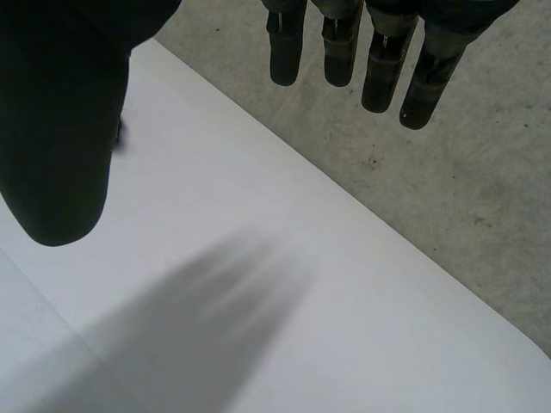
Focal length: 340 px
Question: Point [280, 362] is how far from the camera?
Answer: 25.3 cm

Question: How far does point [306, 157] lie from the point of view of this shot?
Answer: 68.7 cm

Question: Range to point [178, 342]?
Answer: 22.8 cm

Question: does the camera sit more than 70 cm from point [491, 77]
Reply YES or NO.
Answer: NO

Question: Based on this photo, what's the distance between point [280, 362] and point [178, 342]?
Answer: 7.8 cm

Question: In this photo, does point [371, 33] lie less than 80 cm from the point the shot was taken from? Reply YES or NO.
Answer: YES

